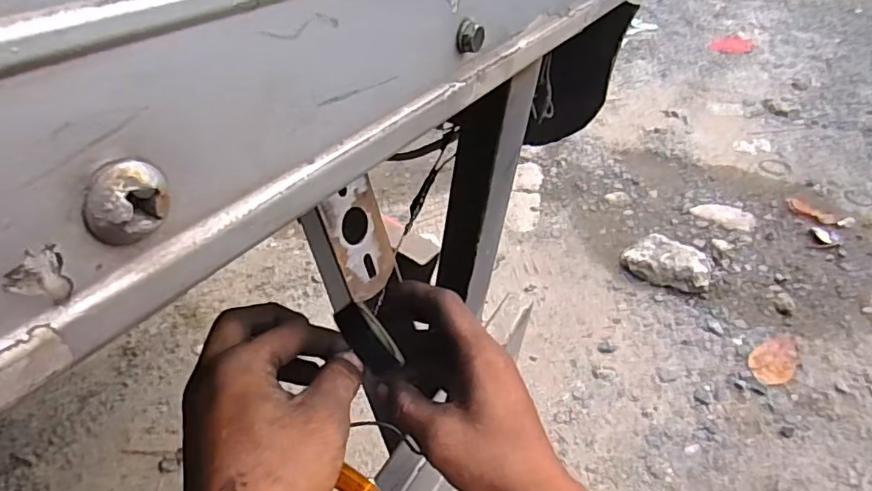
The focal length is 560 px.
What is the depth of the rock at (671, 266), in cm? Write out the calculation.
Edge pixels: (625, 249), (711, 282)
Physical size ≈ 21.9 cm
Size in pixels = √((711 − 625)² + (282 − 249)²) = 92 px
Distance = focal length × physical size ÷ size in pixels = 560 × 21.9 ÷ 92 = 133.3 cm
